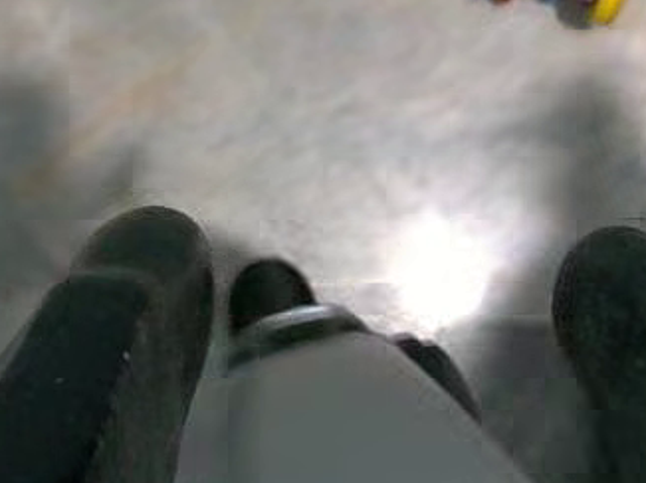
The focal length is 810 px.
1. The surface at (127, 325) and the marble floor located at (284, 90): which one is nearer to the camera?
The surface at (127, 325)
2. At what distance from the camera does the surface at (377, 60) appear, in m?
Approx. 0.655 metres
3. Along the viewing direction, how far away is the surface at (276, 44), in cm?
Approx. 65.1 centimetres
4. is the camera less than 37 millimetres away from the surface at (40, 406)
Nope
